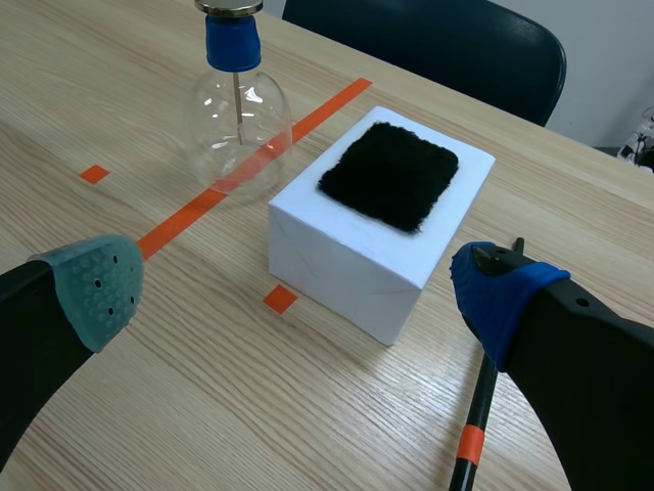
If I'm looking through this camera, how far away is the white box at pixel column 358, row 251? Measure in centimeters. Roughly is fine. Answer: 24cm
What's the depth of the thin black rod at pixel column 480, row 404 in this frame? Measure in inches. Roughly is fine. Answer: 10in
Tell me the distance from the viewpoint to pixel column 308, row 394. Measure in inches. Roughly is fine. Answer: 10in
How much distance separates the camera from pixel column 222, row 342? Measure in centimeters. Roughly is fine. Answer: 28cm
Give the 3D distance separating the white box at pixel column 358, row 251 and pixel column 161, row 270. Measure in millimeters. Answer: 165mm
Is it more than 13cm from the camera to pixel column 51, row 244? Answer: yes
